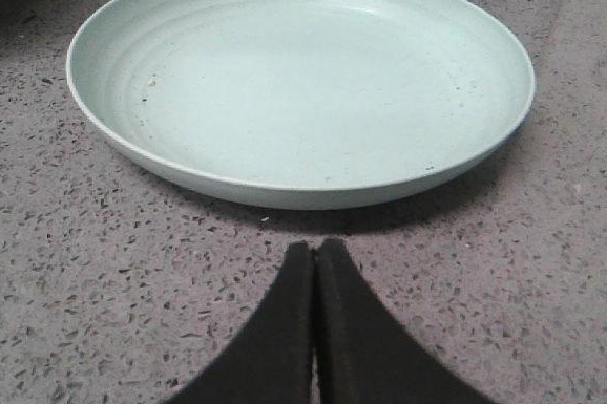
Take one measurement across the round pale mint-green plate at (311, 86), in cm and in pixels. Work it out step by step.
Real span ~ 18.2 cm
Edge pixels: (69, 85), (534, 85)
Span in the image = 534 - 69 = 465 px
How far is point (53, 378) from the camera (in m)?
0.14
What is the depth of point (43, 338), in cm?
14.4
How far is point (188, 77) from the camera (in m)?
0.25
